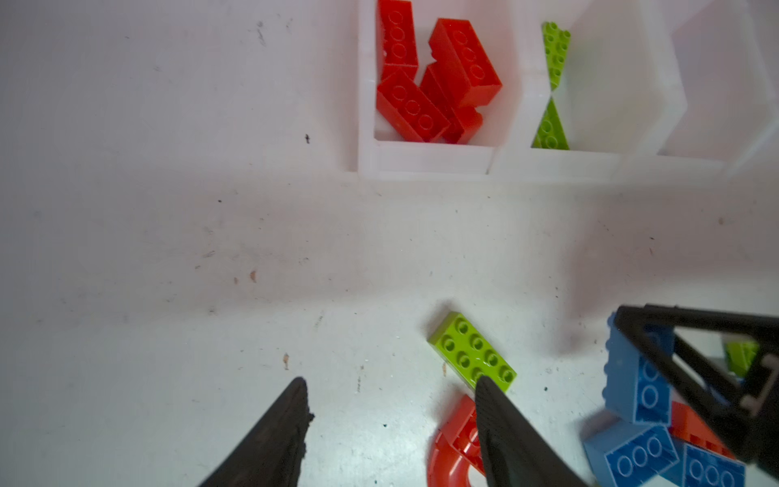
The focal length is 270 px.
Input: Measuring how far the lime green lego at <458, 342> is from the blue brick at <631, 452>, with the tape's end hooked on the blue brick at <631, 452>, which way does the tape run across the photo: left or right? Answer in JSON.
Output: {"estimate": "left"}
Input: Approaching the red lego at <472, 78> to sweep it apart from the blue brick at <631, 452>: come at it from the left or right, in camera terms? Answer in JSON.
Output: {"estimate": "right"}
